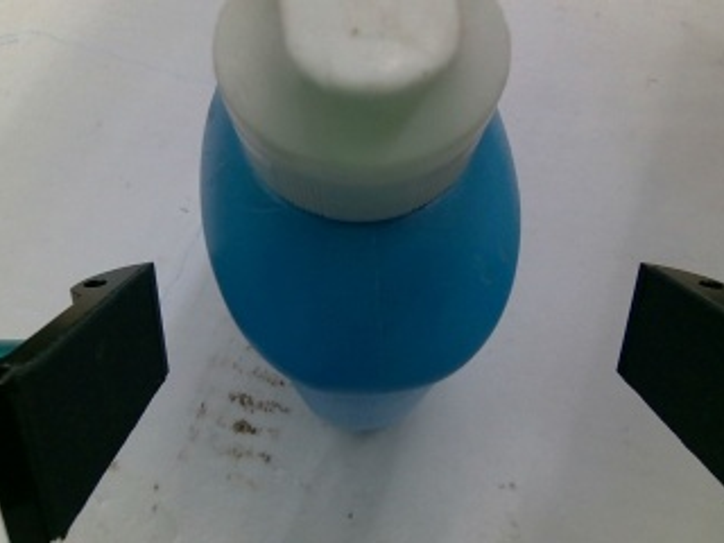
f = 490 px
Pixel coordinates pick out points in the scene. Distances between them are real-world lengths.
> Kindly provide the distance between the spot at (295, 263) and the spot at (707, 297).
about 67 mm
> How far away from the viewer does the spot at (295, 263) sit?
about 69 mm
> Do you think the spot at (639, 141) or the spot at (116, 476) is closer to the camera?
the spot at (116, 476)
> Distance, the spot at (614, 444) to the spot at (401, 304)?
about 200 mm
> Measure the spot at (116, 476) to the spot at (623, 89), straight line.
about 329 mm
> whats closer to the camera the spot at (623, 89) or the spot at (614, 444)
the spot at (614, 444)
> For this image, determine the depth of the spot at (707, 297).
about 81 mm
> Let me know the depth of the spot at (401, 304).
about 69 mm
